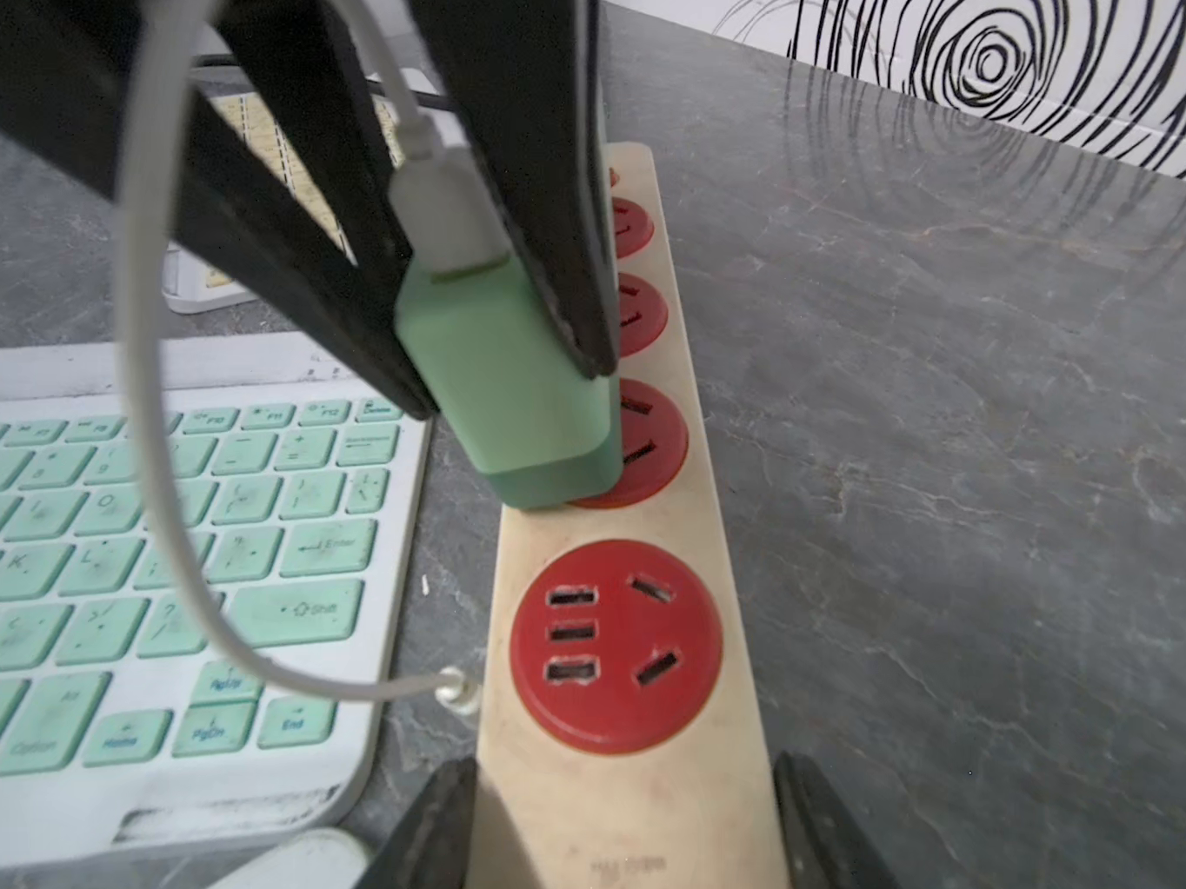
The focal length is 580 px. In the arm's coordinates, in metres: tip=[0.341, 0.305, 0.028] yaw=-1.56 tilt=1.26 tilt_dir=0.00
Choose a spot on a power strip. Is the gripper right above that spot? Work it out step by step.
Power strip: pixel (627, 859)
Going straight down, the gripper lands at: (628, 789)
Error right in the picture ≈ 0.000 m
Error up in the picture ≈ -0.011 m
Picture right, in the arm's axes = (cos(yaw), sin(yaw)) = (cos(-1.56), sin(-1.56)) = (0.011, -1.000)
Picture up, in the arm's axes = (-sin(yaw), cos(yaw)) = (1.000, 0.011)
Move = error right * picture right + error up * picture up = 0.000 * (0.011, -1.000) + (-0.011) * (1.000, 0.011) = (-0.011, 0.000) m
Goal = tip + move = (0.341, 0.305) + (-0.011, 0.000) = (0.330, 0.305) m
Distance to move = sqrt((-0.011)^2 + 0.000^2) = 0.011 m
Lined up (within 0.02 m)? 0.011 < 0.02, so yes
